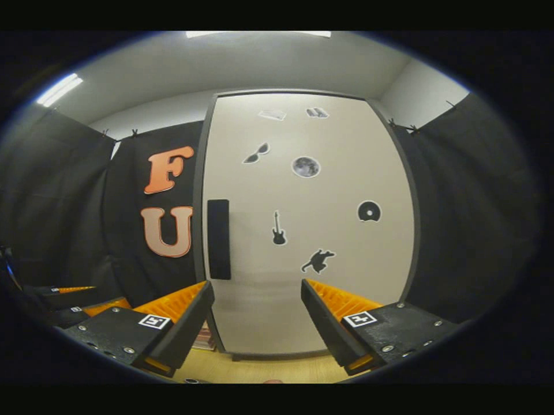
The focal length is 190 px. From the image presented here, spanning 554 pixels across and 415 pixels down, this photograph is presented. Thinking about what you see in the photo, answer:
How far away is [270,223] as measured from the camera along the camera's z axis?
0.284 meters

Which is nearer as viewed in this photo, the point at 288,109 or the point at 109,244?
the point at 288,109

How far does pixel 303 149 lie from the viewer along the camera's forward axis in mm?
311

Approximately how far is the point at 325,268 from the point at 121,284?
3.628 ft

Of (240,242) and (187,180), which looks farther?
(187,180)

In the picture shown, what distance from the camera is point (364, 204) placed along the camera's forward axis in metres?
0.288

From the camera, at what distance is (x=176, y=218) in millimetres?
777

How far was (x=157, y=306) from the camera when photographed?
0.268 feet

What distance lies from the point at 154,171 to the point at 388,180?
3.392ft

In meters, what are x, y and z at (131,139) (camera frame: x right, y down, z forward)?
(-0.960, -0.542, 0.869)

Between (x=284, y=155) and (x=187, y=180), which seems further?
(x=187, y=180)

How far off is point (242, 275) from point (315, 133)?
0.314 m

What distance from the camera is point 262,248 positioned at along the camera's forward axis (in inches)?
10.83

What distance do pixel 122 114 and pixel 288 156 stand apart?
242.4cm

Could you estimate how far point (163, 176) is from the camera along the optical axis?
0.817m

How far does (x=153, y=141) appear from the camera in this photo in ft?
2.891

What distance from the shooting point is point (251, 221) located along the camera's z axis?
28.3 cm

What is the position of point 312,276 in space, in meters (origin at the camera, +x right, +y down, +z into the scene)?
(0.059, 0.123, 0.266)

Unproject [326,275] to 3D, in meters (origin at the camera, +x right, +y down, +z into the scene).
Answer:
(0.082, 0.121, 0.267)

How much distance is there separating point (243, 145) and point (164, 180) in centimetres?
72.4

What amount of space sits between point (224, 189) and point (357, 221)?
22.9 cm
